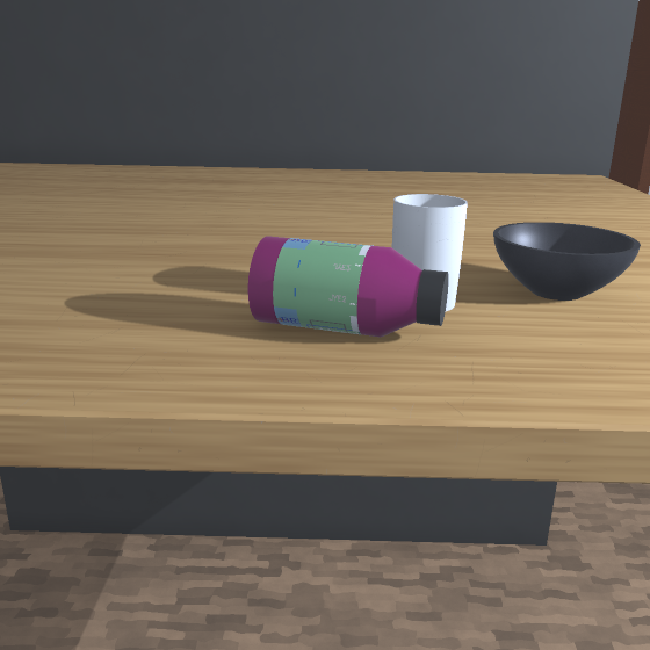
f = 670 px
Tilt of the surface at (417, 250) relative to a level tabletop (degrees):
89
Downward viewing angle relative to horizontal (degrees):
21
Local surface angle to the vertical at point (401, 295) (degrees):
14
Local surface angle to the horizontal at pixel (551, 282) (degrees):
49
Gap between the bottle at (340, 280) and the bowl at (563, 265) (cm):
7.4
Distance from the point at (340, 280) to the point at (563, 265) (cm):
15.0
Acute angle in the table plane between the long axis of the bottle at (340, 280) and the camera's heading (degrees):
73
